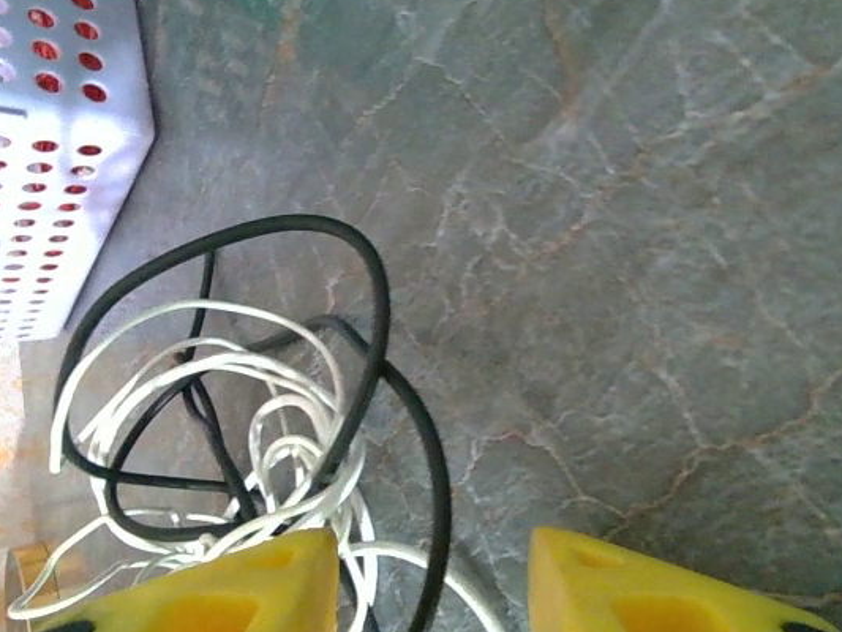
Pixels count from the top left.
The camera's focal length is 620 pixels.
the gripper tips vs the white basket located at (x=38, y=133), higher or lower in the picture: Lower.
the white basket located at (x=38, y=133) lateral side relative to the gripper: Left.
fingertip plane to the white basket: 160 millimetres.
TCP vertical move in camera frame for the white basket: Up.
